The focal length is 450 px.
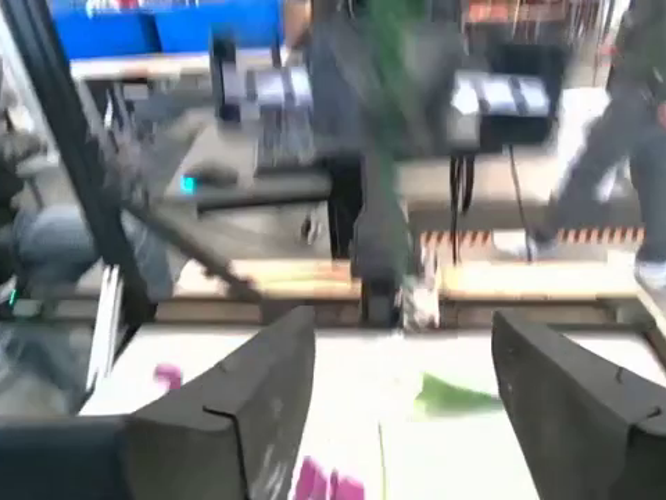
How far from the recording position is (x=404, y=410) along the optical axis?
51.8cm

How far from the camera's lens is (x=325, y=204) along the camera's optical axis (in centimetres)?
96.0

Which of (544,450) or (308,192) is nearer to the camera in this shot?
(544,450)

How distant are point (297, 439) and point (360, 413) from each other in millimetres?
459

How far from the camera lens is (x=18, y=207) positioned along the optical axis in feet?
4.926

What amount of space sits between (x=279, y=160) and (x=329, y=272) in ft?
1.261

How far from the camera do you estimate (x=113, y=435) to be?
0.036 metres

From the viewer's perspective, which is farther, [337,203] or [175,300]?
[337,203]

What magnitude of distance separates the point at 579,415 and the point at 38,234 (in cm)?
165.9

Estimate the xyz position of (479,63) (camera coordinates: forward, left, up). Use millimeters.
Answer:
(245, -82, 104)

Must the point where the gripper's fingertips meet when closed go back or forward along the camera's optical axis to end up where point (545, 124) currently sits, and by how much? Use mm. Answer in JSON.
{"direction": "forward", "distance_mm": 145}

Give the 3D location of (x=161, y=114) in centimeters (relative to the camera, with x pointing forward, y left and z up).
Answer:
(283.7, 104.8, 83.3)

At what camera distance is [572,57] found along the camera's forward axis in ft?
0.799

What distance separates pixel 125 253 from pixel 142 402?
0.194 metres

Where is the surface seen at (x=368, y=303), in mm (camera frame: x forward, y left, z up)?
(637, -52, -76)

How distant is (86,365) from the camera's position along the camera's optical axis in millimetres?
628

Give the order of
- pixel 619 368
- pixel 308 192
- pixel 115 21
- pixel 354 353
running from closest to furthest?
pixel 619 368 < pixel 354 353 < pixel 308 192 < pixel 115 21

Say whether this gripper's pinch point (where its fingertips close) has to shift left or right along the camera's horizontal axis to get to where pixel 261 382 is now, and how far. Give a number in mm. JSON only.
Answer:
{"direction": "left", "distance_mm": 29}

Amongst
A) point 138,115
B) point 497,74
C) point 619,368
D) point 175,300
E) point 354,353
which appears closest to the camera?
point 619,368

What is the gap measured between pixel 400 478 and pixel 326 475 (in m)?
0.075

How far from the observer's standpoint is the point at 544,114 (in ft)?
0.819

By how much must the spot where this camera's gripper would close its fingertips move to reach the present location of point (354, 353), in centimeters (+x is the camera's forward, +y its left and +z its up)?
(49.9, -1.2, -12.1)

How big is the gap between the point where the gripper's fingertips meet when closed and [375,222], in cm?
46.5

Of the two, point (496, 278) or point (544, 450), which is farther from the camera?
point (496, 278)

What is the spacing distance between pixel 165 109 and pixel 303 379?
3.035 m

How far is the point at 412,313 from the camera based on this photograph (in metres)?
0.627

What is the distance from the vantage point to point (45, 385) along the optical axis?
0.659 m
